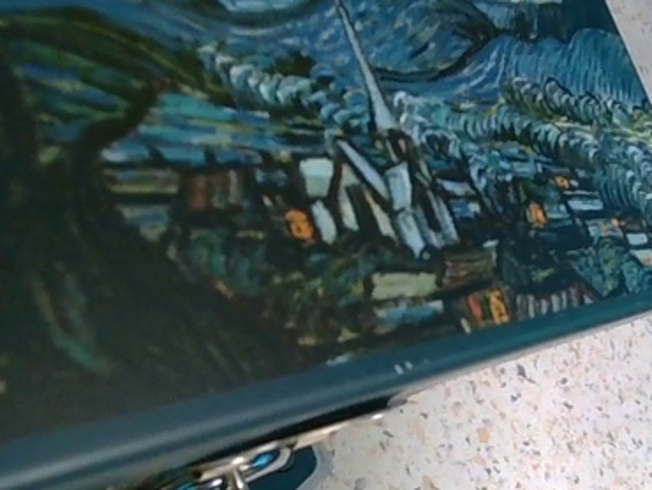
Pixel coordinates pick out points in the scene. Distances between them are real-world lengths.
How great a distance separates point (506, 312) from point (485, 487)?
4.38 inches

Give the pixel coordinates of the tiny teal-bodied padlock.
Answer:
(231, 487)

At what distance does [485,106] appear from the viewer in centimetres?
7.5

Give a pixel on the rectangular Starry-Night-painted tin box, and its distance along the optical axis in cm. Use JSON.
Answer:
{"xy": [385, 129], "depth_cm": 6.5}

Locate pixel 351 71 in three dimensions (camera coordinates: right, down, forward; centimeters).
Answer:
(0.3, -1.6, 6.6)

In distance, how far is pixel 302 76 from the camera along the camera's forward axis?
6.2cm

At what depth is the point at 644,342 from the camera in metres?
0.233

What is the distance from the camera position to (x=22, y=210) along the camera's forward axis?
4.4 centimetres

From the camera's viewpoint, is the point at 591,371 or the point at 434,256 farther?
the point at 591,371

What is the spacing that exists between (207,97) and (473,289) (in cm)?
2.8

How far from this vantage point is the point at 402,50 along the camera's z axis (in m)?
0.071

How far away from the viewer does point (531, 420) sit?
0.590 ft

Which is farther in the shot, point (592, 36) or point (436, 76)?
point (592, 36)

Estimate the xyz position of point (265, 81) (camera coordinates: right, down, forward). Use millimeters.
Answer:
(-5, -14, 59)

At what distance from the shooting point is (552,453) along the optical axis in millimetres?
179

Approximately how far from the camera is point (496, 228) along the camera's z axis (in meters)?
0.068

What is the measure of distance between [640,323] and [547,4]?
7.03 inches

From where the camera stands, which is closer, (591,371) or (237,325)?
(237,325)
